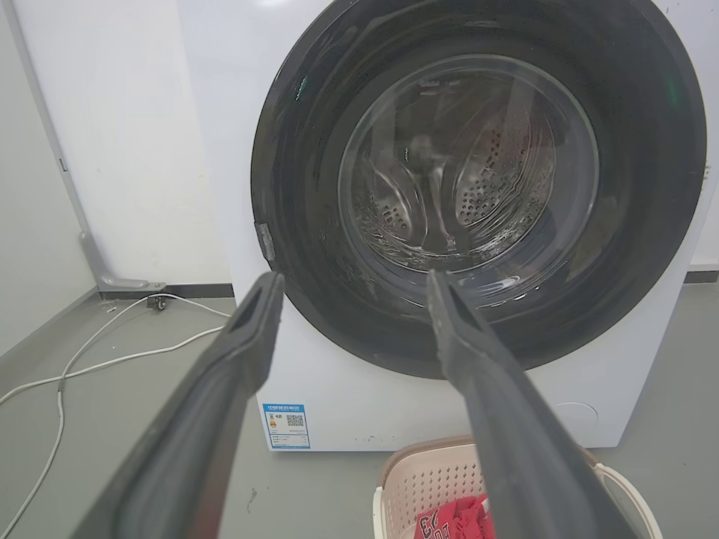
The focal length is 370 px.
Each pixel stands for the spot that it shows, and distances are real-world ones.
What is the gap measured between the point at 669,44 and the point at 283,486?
2.587ft

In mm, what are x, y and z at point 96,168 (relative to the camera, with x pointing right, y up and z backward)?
(-759, 292, -1039)

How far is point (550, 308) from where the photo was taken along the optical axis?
47.0 cm

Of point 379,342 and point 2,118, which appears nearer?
point 379,342

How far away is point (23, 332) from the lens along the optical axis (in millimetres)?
942

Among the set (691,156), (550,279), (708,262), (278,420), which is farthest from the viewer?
(708,262)

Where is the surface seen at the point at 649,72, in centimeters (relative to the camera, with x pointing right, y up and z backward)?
(28.0, 19.0, -33.5)

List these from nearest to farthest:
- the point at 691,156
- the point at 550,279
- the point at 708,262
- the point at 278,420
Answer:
the point at 691,156, the point at 550,279, the point at 278,420, the point at 708,262

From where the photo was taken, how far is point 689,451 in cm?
63.8

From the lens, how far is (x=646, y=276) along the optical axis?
428 mm

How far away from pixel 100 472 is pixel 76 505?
2.48 inches

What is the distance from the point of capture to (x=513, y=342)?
1.586 ft

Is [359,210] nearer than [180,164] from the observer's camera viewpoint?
Yes

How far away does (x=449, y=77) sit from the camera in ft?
1.295

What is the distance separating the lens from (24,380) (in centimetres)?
91.6

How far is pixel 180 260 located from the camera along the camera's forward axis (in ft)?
3.855

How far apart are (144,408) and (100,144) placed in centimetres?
73.0

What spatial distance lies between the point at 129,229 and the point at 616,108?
1.237 meters

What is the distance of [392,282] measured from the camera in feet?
1.700

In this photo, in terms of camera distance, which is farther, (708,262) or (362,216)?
(708,262)

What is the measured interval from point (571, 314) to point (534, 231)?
0.400 feet

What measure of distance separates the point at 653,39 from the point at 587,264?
24.4 centimetres

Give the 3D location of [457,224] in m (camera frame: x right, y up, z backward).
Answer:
(0.137, 0.062, -0.515)
